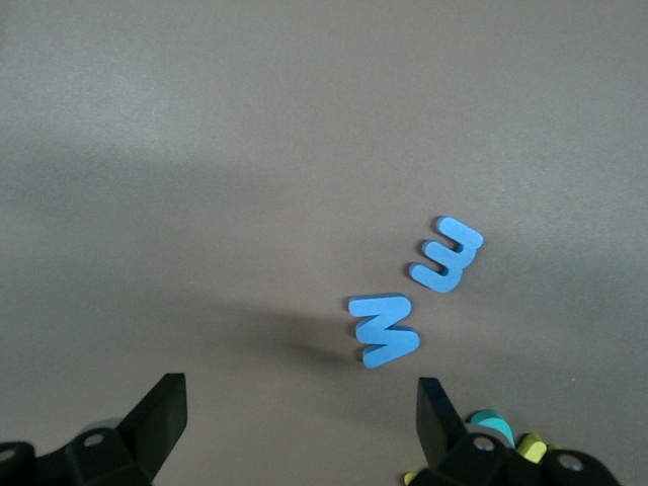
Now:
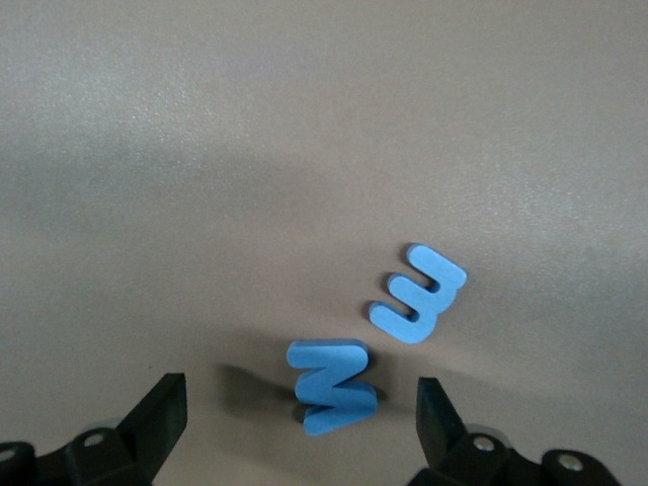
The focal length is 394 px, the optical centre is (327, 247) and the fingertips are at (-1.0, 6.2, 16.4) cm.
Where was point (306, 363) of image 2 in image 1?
[365, 312]
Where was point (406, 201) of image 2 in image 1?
[432, 184]
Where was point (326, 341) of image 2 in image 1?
[378, 295]
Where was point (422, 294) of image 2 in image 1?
[450, 254]
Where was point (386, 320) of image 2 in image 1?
[423, 276]
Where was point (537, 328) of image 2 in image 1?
[539, 277]
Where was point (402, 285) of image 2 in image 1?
[434, 248]
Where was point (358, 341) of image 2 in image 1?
[403, 293]
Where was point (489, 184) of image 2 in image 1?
[497, 168]
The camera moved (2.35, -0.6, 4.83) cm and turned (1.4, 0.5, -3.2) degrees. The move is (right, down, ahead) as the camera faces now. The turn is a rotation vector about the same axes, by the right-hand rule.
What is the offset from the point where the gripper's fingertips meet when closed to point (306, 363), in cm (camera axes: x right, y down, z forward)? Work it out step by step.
In image 1: (365, 312)
Lens distortion: small
Corrected for the turn = (365, 312) rotated by (-1.4, -0.5, 3.2) degrees = (358, 324)
Disparity in x = 358 - 306 = 52 px
Pixels from centre = 358 - 327 = 31 px
Depth = (focal length · move right - pixels from centre · move ahead) / disparity = (394 · 2.35 - 31 · 4.83) / 52 = (925.9 - 149.73) / 52 = 776.17 / 52 = 14.9 cm
Right of the camera = (x - centre x) · depth / focal length = (306 - 327) · 14.9 / 394 = -0.8 cm
Down from the camera = (y - centre y) · depth / focal length = (363 - 247) · 14.9 / 394 = 4.4 cm
Offset = (right, down, depth) - fingertips = (-0.8, 4.4, 14.9) - (-1.0, 6.2, 16.4) = (0.2, -1.8, -1.5) cm
Would closing now pinch that exact spot? no
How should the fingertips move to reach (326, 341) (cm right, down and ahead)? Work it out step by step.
In image 1: (378, 295)
Lens distortion: small
Corrected for the turn = (378, 295) rotated by (-1.4, -0.5, 3.2) degrees = (372, 307)
Disparity in x = 372 - 326 = 46 px
Pixels from centre = 372 - 327 = 45 px
Depth = (focal length · move right - pixels from centre · move ahead) / disparity = (394 · 2.35 - 45 · 4.83) / 46 = (925.9 - 217.35) / 46 = 708.55 / 46 = 15.4 cm
Right of the camera = (x - centre x) · depth / focal length = (326 - 327) · 15.4 / 394 = 0.0 cm
Down from the camera = (y - centre y) · depth / focal length = (341 - 247) · 15.4 / 394 = 3.7 cm
Offset = (right, down, depth) - fingertips = (0.0, 3.7, 15.4) - (-1.0, 6.2, 16.4) = (1.0, -2.5, -1.0) cm
Would closing now pinch that exact spot? no
